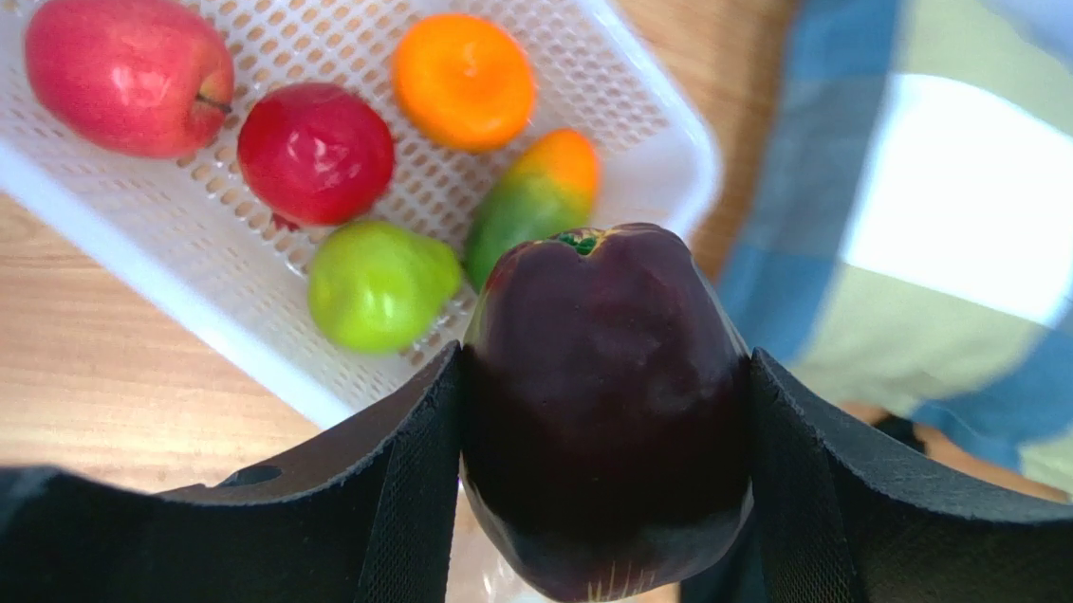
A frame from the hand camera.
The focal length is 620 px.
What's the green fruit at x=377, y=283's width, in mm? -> 73 mm
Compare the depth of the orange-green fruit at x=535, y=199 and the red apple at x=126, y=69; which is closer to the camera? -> The red apple
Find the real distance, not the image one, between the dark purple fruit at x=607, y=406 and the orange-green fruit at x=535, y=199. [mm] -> 271 mm
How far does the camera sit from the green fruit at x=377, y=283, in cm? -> 32.2 cm
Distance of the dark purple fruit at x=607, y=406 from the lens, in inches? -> 4.6 in
